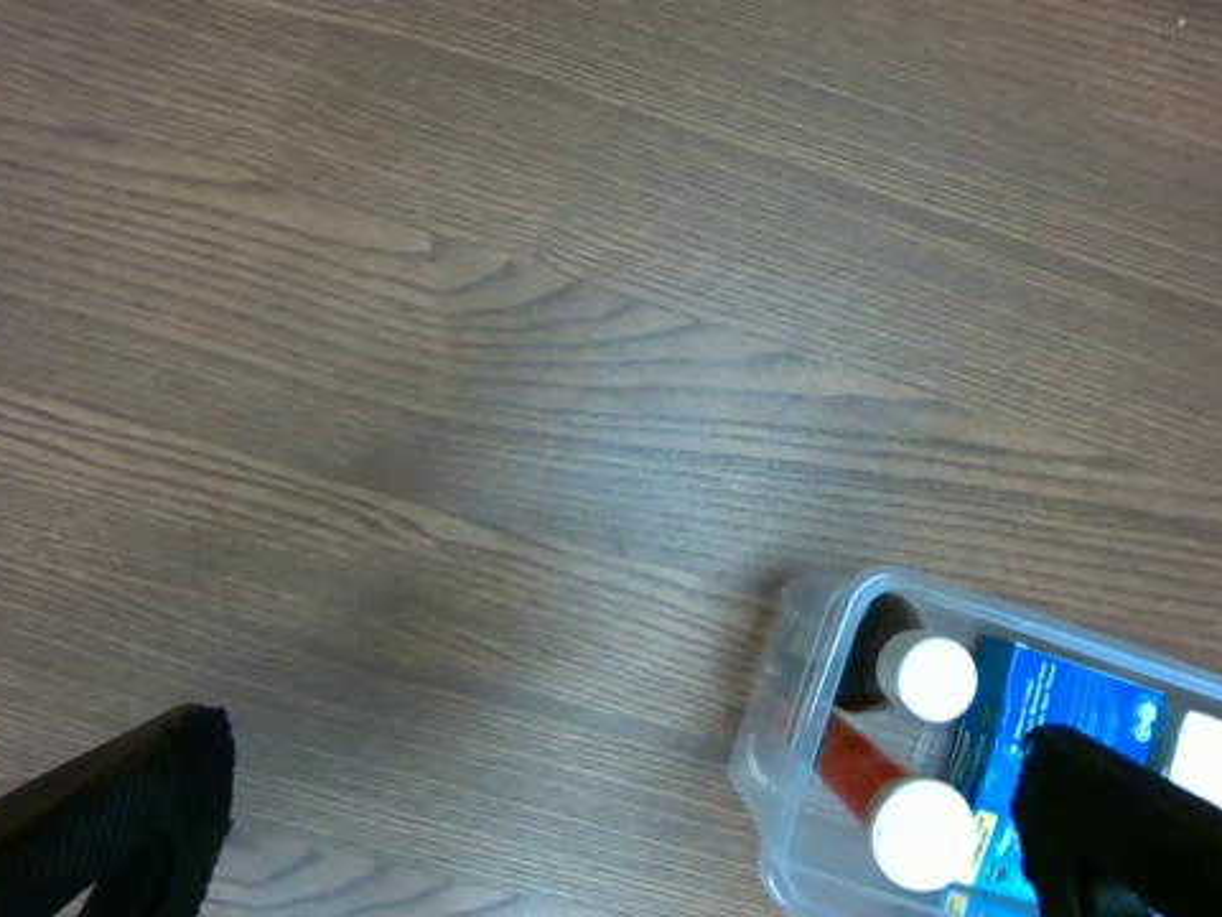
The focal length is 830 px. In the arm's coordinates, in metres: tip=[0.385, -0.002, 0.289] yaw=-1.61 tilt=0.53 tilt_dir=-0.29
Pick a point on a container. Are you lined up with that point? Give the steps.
Container: at (826, 880)
Going straight down, the gripper lands at: (526, 565)
Offset right in the picture ~ 0.130 m
Offset up in the picture ~ -0.133 m
Picture right, in the arm's axes = (cos(yaw), sin(yaw)) = (cos(-1.61), sin(-1.61)) = (-0.039, -0.999)
Picture up, in the arm's axes = (-sin(yaw), cos(yaw)) = (0.999, -0.039)
Move = offset right * picture right + offset up * picture up = 0.130 * (-0.039, -0.999) + (-0.133) * (0.999, -0.039) = (-0.138, -0.125) m
New position = tip + move = (0.385, -0.002) + (-0.138, -0.125) = (0.247, -0.127) m
Length of the move = sqrt((-0.138)**2 + (-0.125)**2) = 0.186 m
Lined up (within 0.02 m)? 0.186 >= 0.02, so no
